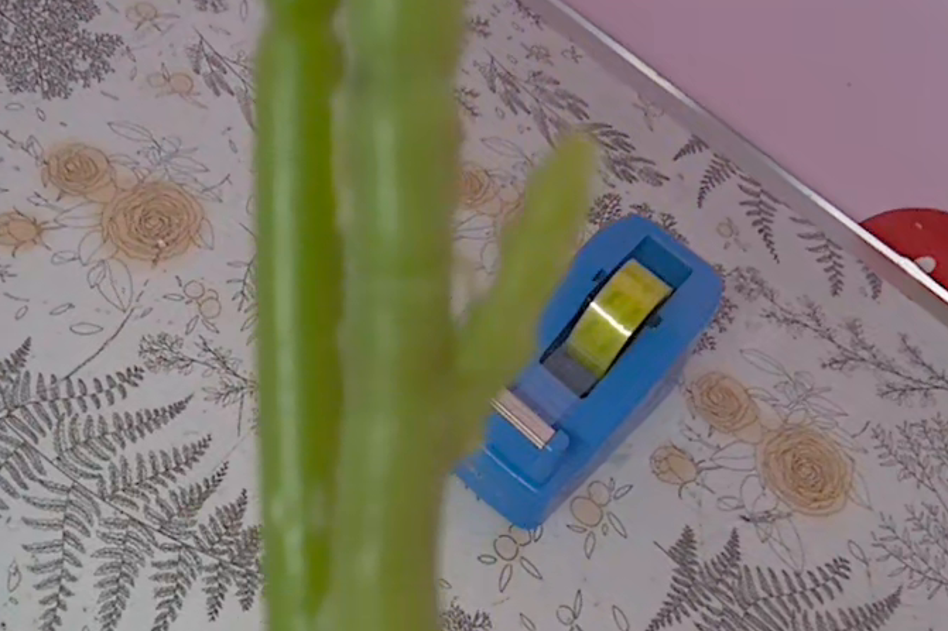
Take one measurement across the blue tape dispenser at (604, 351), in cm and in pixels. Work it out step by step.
True size ≈ 12.6 cm
Opposite edges: (503, 514), (676, 237)
Size in the image = √((676 - 503)² + (514 - 237)²) = 327 px
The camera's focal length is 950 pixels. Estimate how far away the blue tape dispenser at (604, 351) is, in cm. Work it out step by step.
Distance = focal length × true size / size in the image = 950 × 12.6 / 327 = 36.6 cm
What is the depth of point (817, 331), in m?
0.432
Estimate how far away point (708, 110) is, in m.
0.511
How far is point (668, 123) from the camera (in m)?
0.481
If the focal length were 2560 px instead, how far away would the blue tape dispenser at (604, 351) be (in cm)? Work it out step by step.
Distance = focal length × true size / size in the image = 2560 × 12.6 / 327 = 98.6 cm
